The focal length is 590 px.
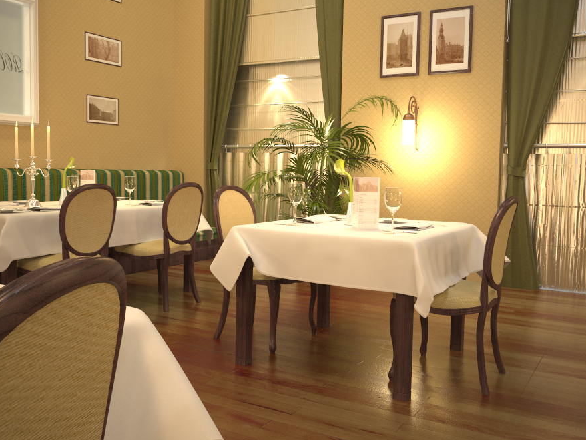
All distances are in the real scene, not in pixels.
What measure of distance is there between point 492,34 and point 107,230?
3839 millimetres

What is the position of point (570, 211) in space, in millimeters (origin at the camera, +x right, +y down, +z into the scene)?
(2524, -79, 5327)

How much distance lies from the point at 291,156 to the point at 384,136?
4.10 feet

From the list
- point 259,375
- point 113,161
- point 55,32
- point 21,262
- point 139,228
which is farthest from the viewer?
point 113,161

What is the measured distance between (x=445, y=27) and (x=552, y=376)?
12.0 feet

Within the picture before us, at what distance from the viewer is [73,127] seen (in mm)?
6182

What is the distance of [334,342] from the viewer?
12.1 feet

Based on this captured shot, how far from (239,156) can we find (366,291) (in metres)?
2.74

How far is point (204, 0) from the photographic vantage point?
279 inches

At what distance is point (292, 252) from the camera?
295cm

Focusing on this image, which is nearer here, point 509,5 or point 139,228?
point 139,228

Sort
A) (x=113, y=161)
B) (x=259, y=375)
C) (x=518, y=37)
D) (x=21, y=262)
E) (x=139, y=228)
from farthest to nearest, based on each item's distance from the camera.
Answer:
1. (x=113, y=161)
2. (x=518, y=37)
3. (x=139, y=228)
4. (x=21, y=262)
5. (x=259, y=375)

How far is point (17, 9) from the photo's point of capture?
222 inches

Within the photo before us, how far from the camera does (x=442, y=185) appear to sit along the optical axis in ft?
18.8

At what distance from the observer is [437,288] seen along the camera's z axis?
277 centimetres

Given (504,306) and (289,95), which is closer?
(504,306)

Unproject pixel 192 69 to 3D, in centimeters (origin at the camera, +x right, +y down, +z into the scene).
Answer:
(-123, -184, 725)

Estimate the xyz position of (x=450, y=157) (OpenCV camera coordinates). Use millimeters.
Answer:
(1521, -601, 5679)

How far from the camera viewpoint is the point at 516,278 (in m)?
5.47

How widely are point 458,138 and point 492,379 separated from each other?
3082 mm

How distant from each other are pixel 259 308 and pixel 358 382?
164 cm

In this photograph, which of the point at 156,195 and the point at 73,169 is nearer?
the point at 73,169

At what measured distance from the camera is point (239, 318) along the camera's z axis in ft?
10.6
